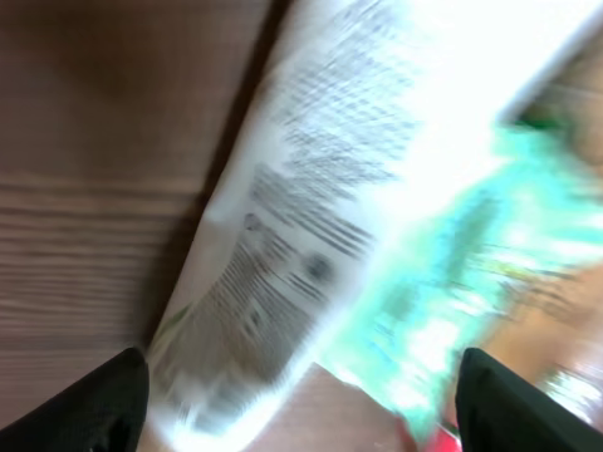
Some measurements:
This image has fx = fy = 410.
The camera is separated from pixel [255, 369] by 0.121 meters.
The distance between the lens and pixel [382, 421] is 0.222 meters.
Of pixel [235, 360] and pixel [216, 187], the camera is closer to pixel [235, 360].
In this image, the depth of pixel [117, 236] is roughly 0.148 meters.
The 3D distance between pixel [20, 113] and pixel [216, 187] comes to 0.064 meters.
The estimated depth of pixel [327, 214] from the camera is 0.109 meters.
